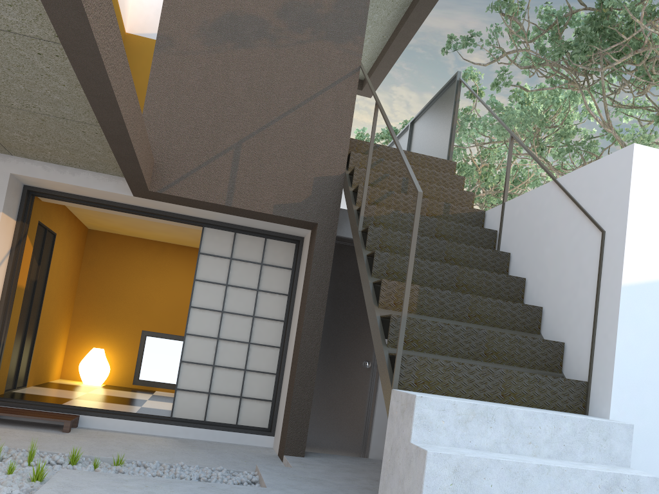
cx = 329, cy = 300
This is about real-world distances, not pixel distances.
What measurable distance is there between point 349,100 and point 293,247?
4.86 ft

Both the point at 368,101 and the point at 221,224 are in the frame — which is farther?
the point at 368,101

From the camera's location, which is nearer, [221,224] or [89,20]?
[89,20]

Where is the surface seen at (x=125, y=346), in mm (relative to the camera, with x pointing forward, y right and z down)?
(7778, -2797, 626)

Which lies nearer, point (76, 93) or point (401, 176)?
point (76, 93)

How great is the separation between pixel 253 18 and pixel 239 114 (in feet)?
2.83

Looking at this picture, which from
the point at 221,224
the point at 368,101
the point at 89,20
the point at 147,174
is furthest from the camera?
the point at 368,101

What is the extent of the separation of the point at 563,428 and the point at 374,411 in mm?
2647

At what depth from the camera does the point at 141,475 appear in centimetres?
360

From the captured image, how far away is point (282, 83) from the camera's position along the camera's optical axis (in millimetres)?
4926

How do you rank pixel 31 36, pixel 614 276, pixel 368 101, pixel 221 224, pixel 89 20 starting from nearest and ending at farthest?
pixel 89 20 → pixel 31 36 → pixel 614 276 → pixel 221 224 → pixel 368 101

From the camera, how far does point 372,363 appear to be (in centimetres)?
536

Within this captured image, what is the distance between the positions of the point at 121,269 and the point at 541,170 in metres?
6.03

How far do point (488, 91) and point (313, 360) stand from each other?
1564cm

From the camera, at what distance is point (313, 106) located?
497 cm

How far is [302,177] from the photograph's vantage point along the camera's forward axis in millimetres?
4904

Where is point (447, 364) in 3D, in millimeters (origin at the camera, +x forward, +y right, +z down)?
(2988, 621, 335)

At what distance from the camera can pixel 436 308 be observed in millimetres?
3540

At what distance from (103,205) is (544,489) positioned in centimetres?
445

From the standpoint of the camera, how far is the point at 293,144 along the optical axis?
16.1ft

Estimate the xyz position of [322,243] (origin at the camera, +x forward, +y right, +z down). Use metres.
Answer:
(4.90, -0.06, -0.49)

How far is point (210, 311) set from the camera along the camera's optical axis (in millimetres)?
5421

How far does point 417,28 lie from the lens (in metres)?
7.01
